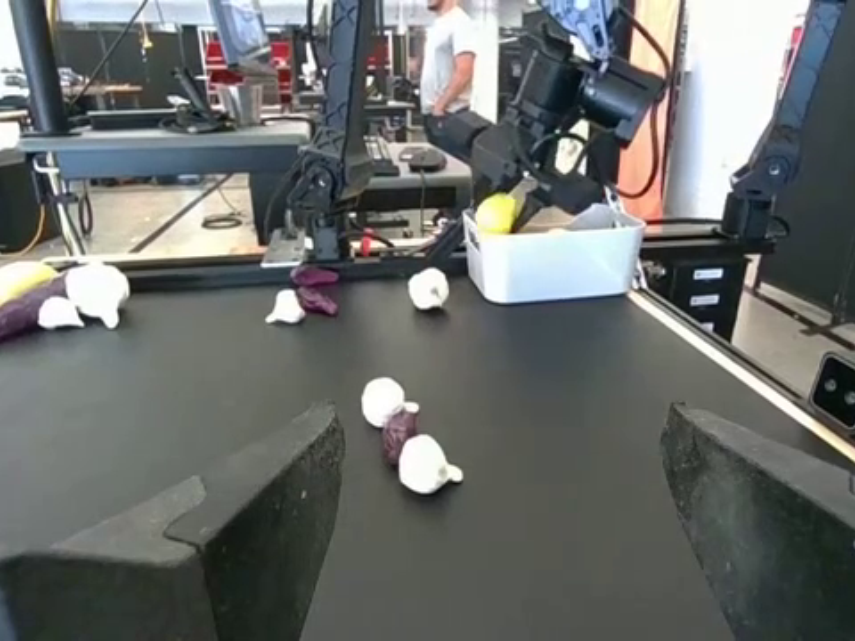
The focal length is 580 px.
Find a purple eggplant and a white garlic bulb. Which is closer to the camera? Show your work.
Purple eggplant: at (8, 321), depth ≈ 56.4 cm
White garlic bulb: at (426, 470), depth ≈ 34.8 cm
Depths: 34.8 < 56.4
Answer: white garlic bulb
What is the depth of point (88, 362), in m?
0.520
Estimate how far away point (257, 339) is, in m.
0.565
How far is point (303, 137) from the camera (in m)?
1.019
